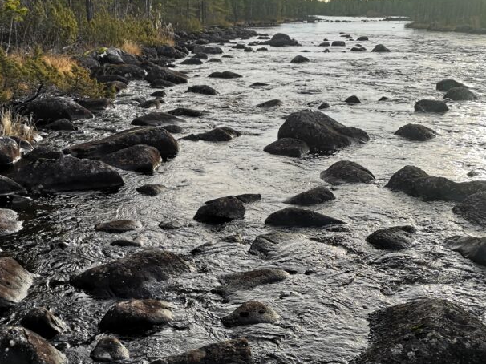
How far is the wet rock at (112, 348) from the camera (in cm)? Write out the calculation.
Opposite edges: (90, 353), (129, 353)
Physical size ≈ 37.7 cm
Apparent size = 129 - 90 = 39 px
Focal length ≈ 580 px
Depth = focal length × physical size / apparent size = 580 × 37.7 / 39 = 560.7 cm
